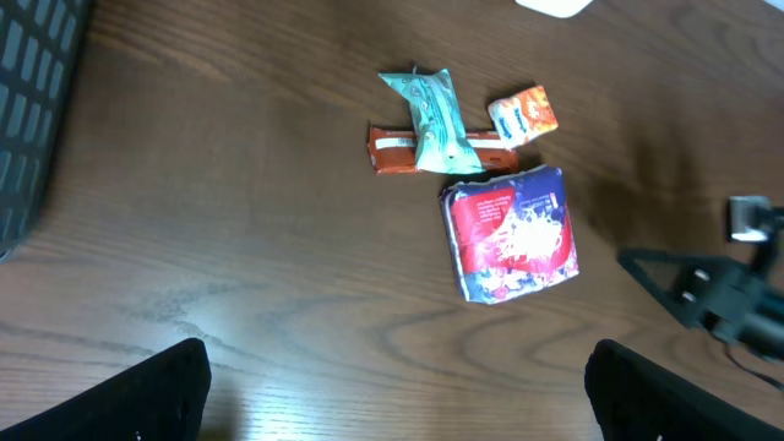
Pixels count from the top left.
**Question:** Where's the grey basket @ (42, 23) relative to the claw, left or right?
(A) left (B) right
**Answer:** A

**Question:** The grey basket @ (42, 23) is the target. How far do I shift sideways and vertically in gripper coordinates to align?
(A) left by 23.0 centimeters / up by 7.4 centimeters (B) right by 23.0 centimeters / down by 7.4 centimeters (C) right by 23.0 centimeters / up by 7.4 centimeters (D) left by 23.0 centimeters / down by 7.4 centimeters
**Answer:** A

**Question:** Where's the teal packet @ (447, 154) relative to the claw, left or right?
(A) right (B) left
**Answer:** A

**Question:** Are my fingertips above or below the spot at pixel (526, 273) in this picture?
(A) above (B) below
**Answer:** B

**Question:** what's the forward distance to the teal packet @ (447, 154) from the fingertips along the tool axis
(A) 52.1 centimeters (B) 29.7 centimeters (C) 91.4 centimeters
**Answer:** B

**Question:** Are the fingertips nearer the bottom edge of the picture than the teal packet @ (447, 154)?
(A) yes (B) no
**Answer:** A

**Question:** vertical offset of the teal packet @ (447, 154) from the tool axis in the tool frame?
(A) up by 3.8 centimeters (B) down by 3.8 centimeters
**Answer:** B

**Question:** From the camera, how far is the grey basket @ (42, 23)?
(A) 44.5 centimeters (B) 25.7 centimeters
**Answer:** B

